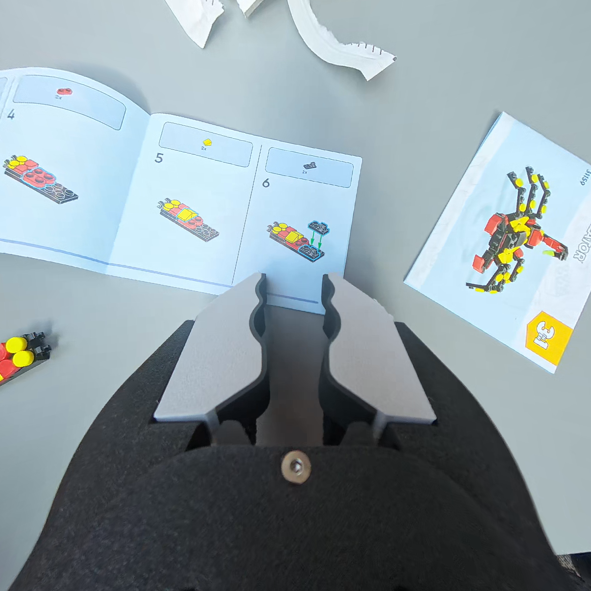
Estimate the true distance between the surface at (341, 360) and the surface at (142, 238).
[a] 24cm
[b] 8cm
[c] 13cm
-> c
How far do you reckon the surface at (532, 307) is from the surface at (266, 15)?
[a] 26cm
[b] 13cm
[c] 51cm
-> a
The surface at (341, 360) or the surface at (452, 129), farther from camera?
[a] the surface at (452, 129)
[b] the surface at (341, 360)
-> a
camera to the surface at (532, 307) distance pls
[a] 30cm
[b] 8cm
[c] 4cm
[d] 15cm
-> d
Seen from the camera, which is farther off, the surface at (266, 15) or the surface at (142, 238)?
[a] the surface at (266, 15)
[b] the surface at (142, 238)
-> a
